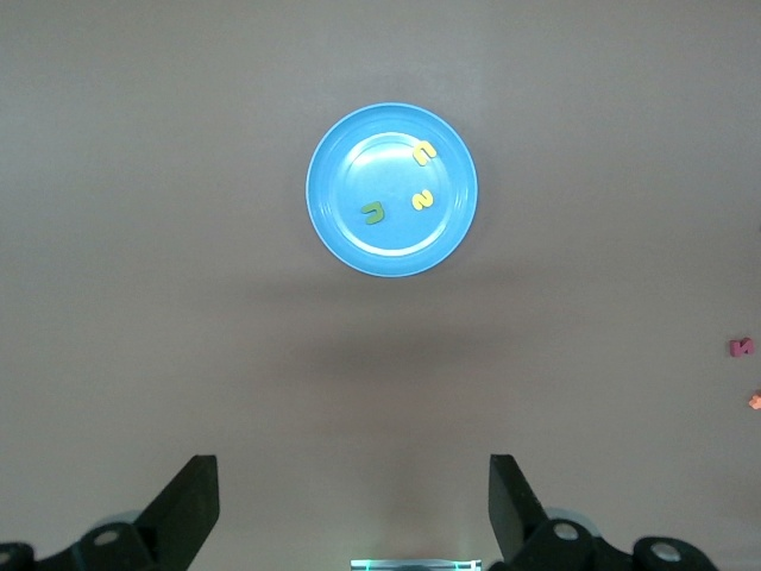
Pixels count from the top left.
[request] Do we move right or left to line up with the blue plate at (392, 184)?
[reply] Right.
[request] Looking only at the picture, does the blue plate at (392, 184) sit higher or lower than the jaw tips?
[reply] Higher.
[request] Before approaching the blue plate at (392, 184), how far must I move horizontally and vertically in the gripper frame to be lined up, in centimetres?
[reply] Right: 2.0 centimetres, up: 15.3 centimetres.
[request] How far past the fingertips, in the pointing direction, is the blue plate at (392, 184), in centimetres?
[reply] About 39.8 centimetres.
